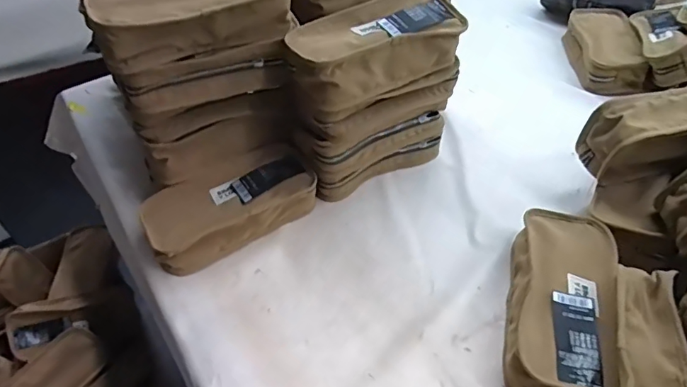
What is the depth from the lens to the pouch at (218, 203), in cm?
54.0
